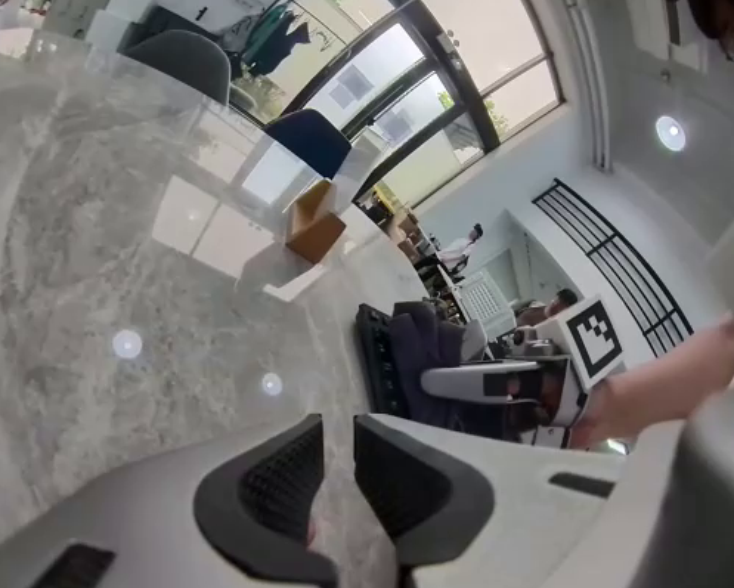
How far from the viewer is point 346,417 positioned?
161 millimetres

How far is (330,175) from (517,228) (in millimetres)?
5045

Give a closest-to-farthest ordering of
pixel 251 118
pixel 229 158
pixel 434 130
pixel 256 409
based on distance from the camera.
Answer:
pixel 256 409, pixel 229 158, pixel 251 118, pixel 434 130

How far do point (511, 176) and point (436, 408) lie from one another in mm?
4746

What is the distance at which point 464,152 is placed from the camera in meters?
3.42

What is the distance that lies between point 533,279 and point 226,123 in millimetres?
6601

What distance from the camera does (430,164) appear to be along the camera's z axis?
348.5 centimetres

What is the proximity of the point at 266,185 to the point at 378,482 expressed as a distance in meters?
0.32

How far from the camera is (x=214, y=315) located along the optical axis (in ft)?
0.39

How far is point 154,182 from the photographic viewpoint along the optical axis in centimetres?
12.1

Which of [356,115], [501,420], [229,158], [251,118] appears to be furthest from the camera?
[356,115]

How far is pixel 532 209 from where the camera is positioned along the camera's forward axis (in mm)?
3766

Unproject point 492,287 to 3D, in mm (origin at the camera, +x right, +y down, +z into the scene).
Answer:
(880, -53, 1487)

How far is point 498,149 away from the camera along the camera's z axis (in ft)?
10.88

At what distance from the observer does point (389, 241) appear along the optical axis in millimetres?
710

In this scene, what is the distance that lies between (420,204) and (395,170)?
80.8cm

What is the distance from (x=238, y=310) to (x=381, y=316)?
0.16 m

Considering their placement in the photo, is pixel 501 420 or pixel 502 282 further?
pixel 502 282

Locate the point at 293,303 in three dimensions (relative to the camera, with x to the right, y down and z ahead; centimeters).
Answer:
(-6.4, 0.8, 18.5)

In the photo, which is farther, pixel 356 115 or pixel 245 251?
pixel 356 115

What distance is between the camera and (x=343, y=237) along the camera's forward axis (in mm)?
384

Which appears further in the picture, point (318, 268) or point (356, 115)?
point (356, 115)

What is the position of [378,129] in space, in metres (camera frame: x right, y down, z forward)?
(0.228, -2.414, 2.897)
